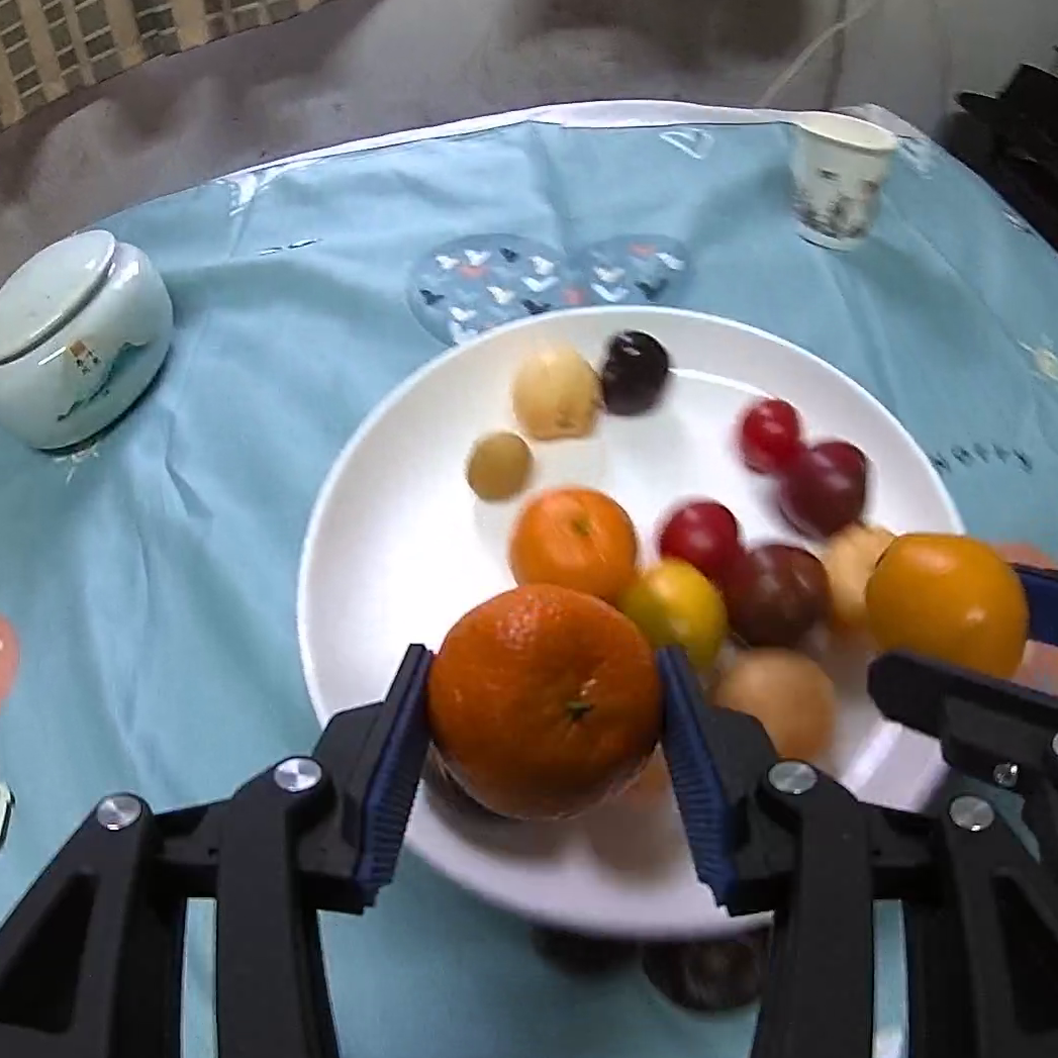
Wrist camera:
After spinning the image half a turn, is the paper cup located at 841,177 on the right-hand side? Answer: no
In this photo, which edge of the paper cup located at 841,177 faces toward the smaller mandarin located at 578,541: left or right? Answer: left
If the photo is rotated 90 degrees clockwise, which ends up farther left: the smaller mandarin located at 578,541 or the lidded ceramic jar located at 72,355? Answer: the smaller mandarin
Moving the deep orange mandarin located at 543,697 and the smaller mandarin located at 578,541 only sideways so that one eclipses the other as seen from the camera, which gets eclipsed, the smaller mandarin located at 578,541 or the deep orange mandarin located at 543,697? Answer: the smaller mandarin
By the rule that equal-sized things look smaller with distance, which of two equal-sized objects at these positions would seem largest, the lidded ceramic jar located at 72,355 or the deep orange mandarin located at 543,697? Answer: the deep orange mandarin
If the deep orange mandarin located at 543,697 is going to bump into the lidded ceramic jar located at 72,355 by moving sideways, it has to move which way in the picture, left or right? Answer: left
